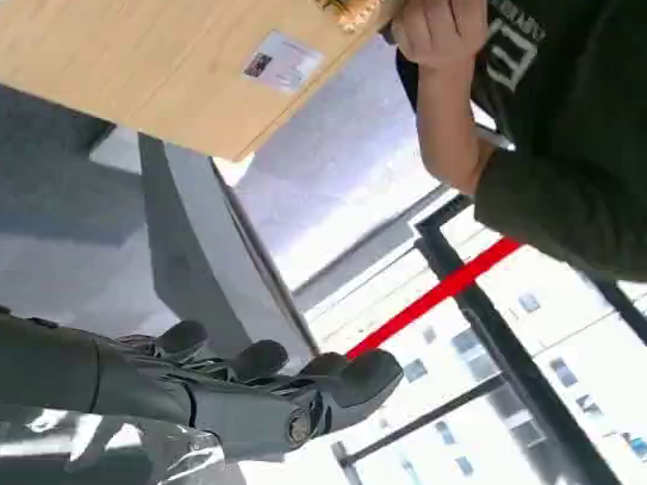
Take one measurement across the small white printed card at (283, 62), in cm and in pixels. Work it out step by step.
Real size ≈ 5.3 cm
Edge pixels: (271, 87), (295, 40)
Size in the image = √((295 - 271)² + (87 - 40)²) = 53 px
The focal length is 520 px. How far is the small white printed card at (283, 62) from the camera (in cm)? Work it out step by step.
Distance from the camera = focal length × real size / size in the image = 520 × 5.3 / 53 = 52.0 cm
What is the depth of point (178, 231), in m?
1.399
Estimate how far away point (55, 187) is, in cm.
171.1
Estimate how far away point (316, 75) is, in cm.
54.9
